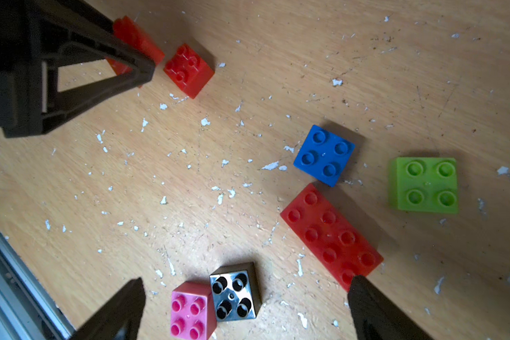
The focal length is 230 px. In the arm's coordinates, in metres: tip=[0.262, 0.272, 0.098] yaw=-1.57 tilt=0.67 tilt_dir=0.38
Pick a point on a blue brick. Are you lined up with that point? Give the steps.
Blue brick: at (326, 150)
Spot straight below the gripper: (273, 246)
Offset right in the picture ≈ 0.041 m
Offset up in the picture ≈ 0.066 m
Picture right, in the arm's axes = (cos(yaw), sin(yaw)) = (cos(-1.57), sin(-1.57)) = (0.001, -1.000)
Picture up, in the arm's axes = (-sin(yaw), cos(yaw)) = (1.000, 0.001)
Move = offset right * picture right + offset up * picture up = 0.041 * (0.001, -1.000) + 0.066 * (1.000, 0.001) = (0.066, -0.041) m
Target = tip + move = (0.262, 0.272) + (0.066, -0.041) = (0.328, 0.231) m
Length of the move = sqrt(0.066^2 + (-0.041)^2) = 0.078 m
Lined up (within 0.02 m)? 0.078 >= 0.02, so no
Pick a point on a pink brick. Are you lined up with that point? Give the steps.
Pink brick: at (192, 301)
Spot straight below the gripper: (273, 246)
Offset right in the picture ≈ -0.060 m
Offset up in the picture ≈ -0.038 m
Picture right, in the arm's axes = (cos(yaw), sin(yaw)) = (cos(-1.57), sin(-1.57)) = (0.001, -1.000)
Picture up, in the arm's axes = (-sin(yaw), cos(yaw)) = (1.000, 0.001)
Move = offset right * picture right + offset up * picture up = -0.060 * (0.001, -1.000) + (-0.038) * (1.000, 0.001) = (-0.038, 0.060) m
Target = tip + move = (0.262, 0.272) + (-0.038, 0.060) = (0.224, 0.332) m
Length of the move = sqrt((-0.038)^2 + 0.060^2) = 0.071 m
Lined up (within 0.02 m)? 0.071 >= 0.02, so no
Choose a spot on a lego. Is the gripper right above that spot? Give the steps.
Lego: at (333, 240)
Spot straight below the gripper: (273, 246)
Offset right in the picture ≈ 0.043 m
Offset up in the picture ≈ 0.010 m
Picture right, in the arm's axes = (cos(yaw), sin(yaw)) = (cos(-1.57), sin(-1.57)) = (0.001, -1.000)
Picture up, in the arm's axes = (-sin(yaw), cos(yaw)) = (1.000, 0.001)
Move = offset right * picture right + offset up * picture up = 0.043 * (0.001, -1.000) + 0.010 * (1.000, 0.001) = (0.010, -0.043) m
Target = tip + move = (0.262, 0.272) + (0.010, -0.043) = (0.272, 0.229) m
Length of the move = sqrt(0.010^2 + (-0.043)^2) = 0.044 m
Lined up (within 0.02 m)? 0.044 >= 0.02, so no
